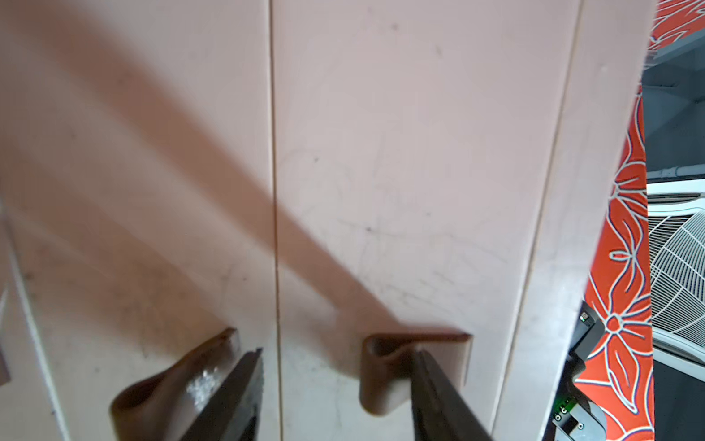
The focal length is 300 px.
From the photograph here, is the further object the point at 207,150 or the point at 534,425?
the point at 534,425

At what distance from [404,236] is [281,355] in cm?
5.0

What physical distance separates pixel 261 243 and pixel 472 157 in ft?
0.20

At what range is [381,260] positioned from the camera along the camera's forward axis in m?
0.09

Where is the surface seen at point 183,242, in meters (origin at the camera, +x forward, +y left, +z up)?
(0.078, 0.045, -0.005)

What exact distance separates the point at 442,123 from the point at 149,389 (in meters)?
0.10

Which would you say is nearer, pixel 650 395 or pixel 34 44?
pixel 34 44

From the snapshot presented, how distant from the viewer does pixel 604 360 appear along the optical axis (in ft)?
2.34

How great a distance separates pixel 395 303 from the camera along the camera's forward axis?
0.09 metres

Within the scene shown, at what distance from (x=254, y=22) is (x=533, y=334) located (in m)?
0.12

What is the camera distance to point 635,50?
79 millimetres

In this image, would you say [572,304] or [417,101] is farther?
[572,304]

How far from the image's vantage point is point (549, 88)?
79 millimetres

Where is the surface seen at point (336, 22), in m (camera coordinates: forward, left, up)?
(0.067, 0.004, 0.044)

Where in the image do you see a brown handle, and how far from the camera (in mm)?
(387,381), 90 mm

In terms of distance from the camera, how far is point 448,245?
0.297 feet

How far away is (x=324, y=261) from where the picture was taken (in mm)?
85

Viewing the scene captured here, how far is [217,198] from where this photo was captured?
0.07m
